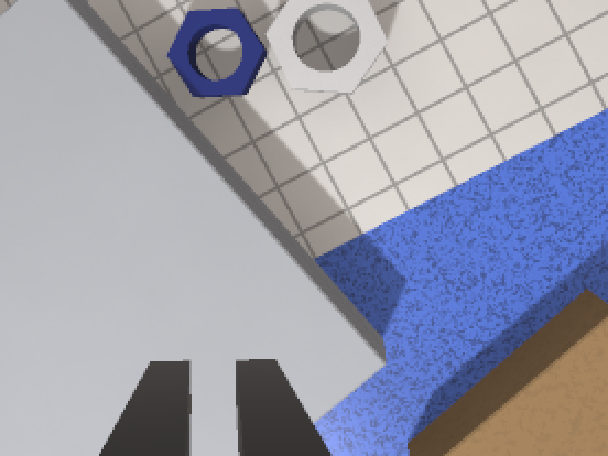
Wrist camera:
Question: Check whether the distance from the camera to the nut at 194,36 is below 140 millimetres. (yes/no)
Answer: no

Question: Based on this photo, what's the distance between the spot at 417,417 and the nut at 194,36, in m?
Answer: Roughly 0.173 metres.

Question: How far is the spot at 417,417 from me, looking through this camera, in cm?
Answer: The camera is 35.9 centimetres from the spot at 417,417.

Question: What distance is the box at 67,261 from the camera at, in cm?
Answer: Roughly 32.0 centimetres from the viewpoint.

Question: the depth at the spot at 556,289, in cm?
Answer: The spot at 556,289 sits about 35.0 centimetres away.

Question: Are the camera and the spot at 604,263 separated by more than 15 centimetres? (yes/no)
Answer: yes

